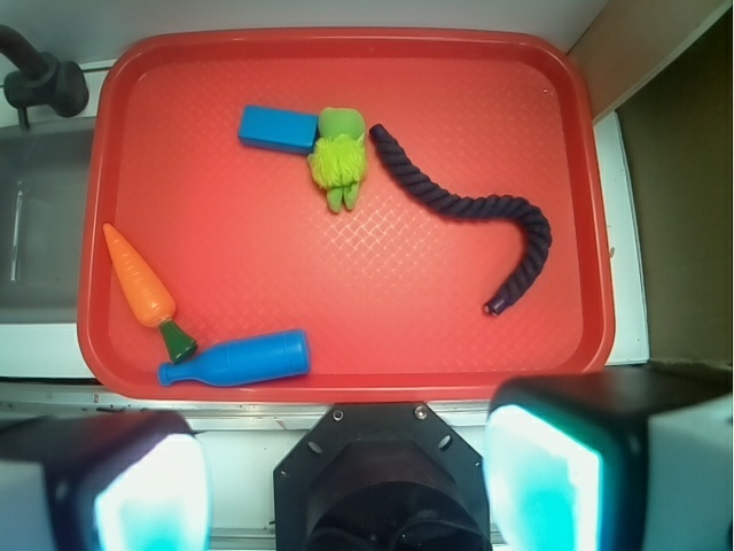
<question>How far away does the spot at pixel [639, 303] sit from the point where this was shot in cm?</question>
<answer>29.1</answer>
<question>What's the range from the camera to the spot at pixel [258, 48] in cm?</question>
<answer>29.6</answer>
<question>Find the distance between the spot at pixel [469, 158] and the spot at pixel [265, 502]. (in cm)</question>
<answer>30.4</answer>
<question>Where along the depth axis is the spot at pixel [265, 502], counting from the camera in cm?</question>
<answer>27.1</answer>
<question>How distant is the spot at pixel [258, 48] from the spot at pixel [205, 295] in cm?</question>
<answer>20.2</answer>
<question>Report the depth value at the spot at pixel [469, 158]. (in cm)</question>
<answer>29.6</answer>
